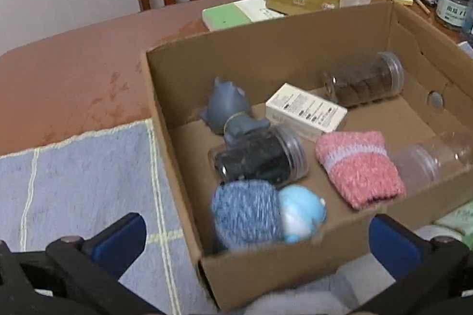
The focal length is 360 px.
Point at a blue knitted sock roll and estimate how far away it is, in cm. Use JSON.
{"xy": [245, 215], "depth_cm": 22.4}
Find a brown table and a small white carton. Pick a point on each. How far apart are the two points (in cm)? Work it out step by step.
Brown table: at (69, 78), depth ~ 47.0 cm
Small white carton: at (306, 112), depth ~ 36.7 cm
Difference in the image plane ~ 33.0 cm
Depth difference = 47.0 - 36.7 = 10.3 cm
Distance = sqrt(difference in the image plane**2 + depth difference**2) = sqrt(33.0**2 + 10.3**2) = 34.6 cm
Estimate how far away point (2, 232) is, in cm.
29.0
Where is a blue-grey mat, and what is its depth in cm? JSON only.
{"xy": [69, 184], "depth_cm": 33.4}
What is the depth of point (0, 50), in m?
1.015
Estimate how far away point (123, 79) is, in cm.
46.3
